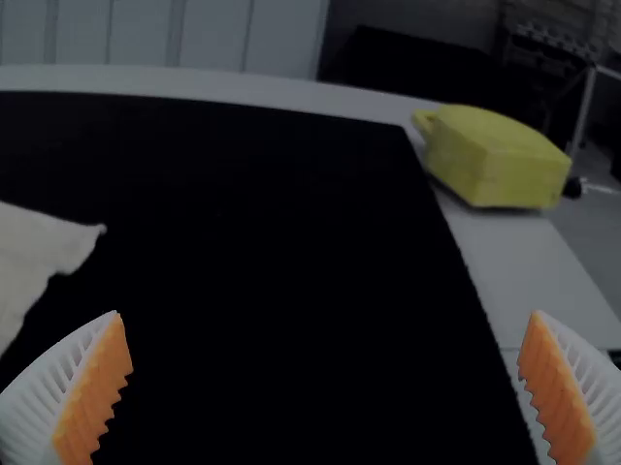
| the spot at pixel (91, 53) depth estimate | 3.3 metres |
| the spot at pixel (14, 160) observed depth | 0.6 metres |
| distance from camera to the spot at pixel (42, 25) | 3.1 metres |
| the spot at pixel (421, 118) ↔ the spot at pixel (42, 25) distance | 3.5 metres |
